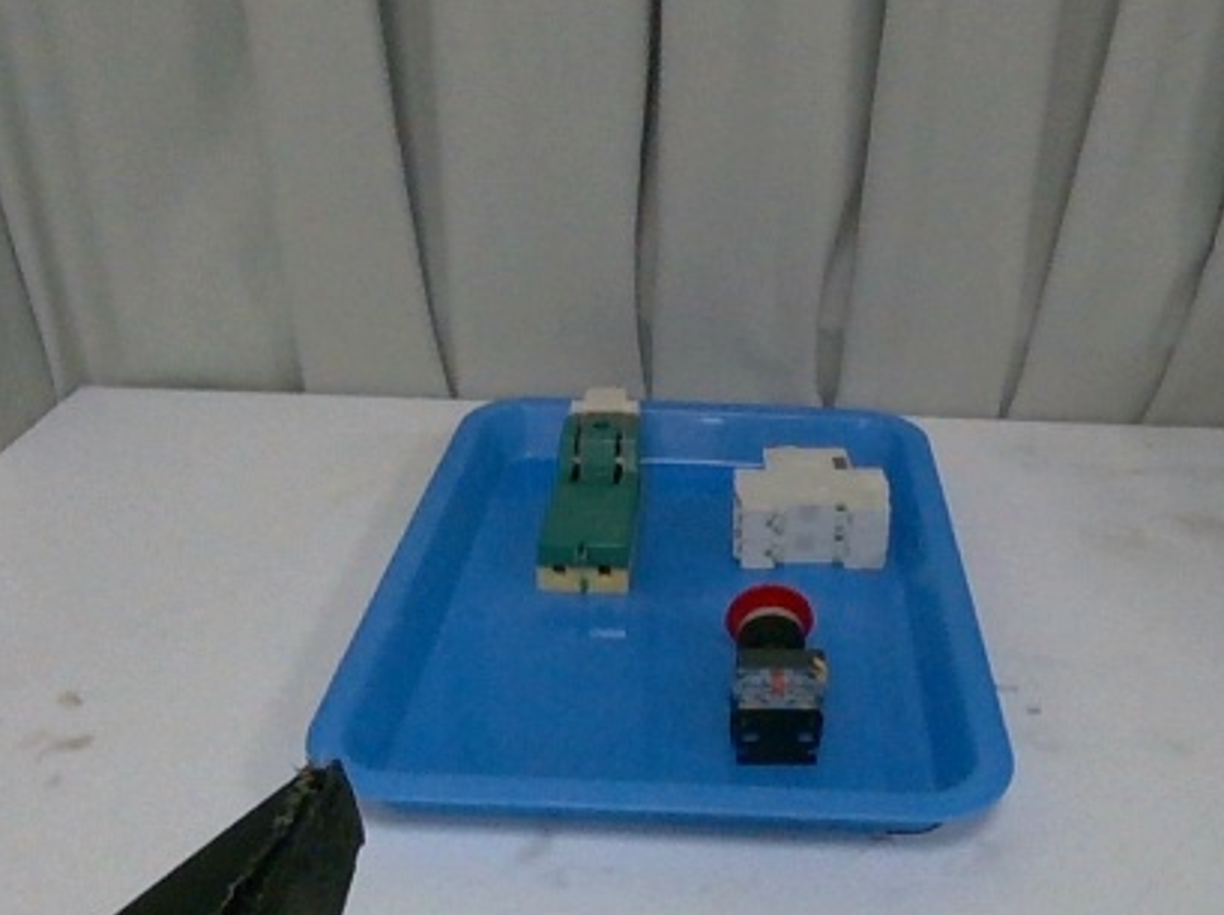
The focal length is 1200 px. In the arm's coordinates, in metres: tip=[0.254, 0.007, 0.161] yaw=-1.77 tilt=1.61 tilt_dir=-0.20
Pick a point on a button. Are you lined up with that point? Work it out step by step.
Button: at (776, 674)
Going straight down, the gripper lands: below the picture
Offset right in the picture ≈ 0.026 m
Offset up in the picture ≈ 0.317 m
Picture right, in the arm's axes = (cos(yaw), sin(yaw)) = (cos(-1.77), sin(-1.77)) = (-0.198, -0.980)
Picture up, in the arm's axes = (-sin(yaw), cos(yaw)) = (0.980, -0.198)
Move = offset right · picture right + offset up · picture up = 0.026 · (-0.198, -0.980) + 0.317 · (0.980, -0.198) = (0.306, -0.088) m
Target = tip + move = (0.254, 0.007) + (0.306, -0.088) = (0.560, -0.081) m
Length of the move = √(0.306² + (-0.088)²) = 0.318 m
Lined up (within 0.02 m)? 0.318 ≥ 0.02, so no
